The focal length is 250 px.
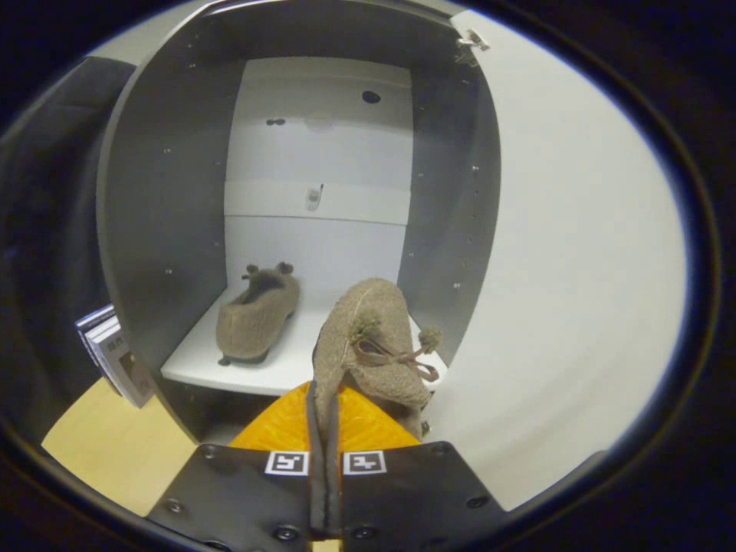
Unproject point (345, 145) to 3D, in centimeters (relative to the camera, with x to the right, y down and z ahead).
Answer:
(-3.1, -27.0, 39.6)

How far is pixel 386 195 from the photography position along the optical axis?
0.437 meters

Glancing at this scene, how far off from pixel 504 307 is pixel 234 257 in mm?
440

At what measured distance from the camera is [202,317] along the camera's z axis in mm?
292

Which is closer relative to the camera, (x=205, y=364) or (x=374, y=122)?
(x=205, y=364)

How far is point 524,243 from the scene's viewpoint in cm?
17.3

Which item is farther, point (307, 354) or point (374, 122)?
point (374, 122)

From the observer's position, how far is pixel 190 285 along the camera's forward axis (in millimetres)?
271

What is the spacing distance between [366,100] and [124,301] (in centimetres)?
51.9

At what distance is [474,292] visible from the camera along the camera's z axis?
0.245m

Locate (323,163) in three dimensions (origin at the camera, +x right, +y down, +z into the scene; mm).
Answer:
(-72, -229, 400)

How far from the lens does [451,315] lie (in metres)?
0.285

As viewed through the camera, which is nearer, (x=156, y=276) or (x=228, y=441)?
(x=156, y=276)

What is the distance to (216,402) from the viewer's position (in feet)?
1.033

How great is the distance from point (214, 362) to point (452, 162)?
39.2 centimetres

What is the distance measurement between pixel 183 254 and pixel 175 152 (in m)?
0.147

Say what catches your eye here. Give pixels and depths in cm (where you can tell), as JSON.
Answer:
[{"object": "shoe cabinet", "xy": [166, 230], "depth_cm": 20.5}, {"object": "small fitting", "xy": [313, 199], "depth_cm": 41.8}, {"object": "light wooden floor", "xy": [113, 445]}, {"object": "white shelf", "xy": [212, 368], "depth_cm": 20.6}]

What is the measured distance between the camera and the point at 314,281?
46.9 cm
